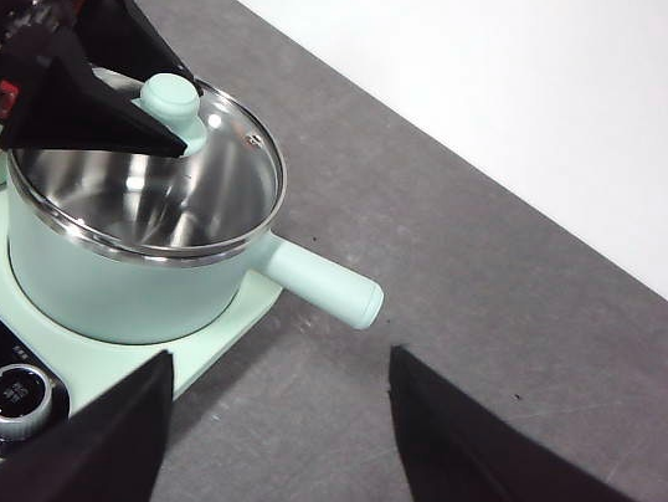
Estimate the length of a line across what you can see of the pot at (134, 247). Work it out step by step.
True span ≈ 15.1 cm
Opposite edges: (181, 78), (200, 327)
Span in pixels = √((200 − 181)² + (327 − 78)²) = 250 px
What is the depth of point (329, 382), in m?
0.434
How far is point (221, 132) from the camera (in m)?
0.363
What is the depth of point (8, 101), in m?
0.245
